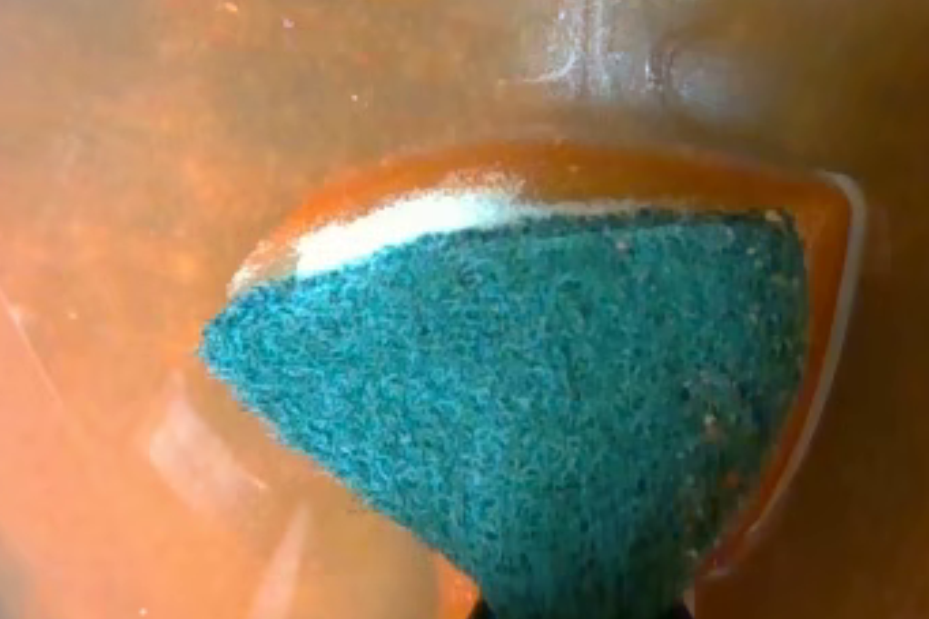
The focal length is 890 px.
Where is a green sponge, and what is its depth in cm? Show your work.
Location: (535, 372)
Edges: (398, 521), (695, 213)
Size in the image = √((695 - 398)² + (521 - 213)²) = 428 px
Actual size ≈ 3.8 cm
Depth = focal length · actual size / size in the image = 890 · 3.8 / 428 = 7.9 cm
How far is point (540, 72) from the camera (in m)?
0.085
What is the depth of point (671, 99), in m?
0.083
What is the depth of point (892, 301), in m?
0.084
